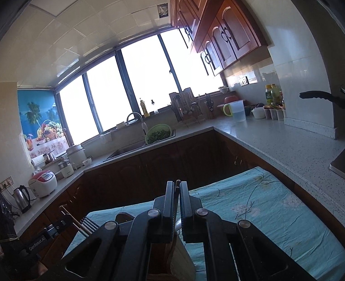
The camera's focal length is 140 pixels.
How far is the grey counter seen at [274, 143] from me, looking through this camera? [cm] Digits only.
46.8
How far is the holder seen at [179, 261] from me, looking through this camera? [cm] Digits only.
13.9
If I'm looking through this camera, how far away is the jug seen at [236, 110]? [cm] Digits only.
99.9
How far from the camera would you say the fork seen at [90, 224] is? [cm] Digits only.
18.8
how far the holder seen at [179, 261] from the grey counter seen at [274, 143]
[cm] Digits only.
55.3
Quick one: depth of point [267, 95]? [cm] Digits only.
88.9
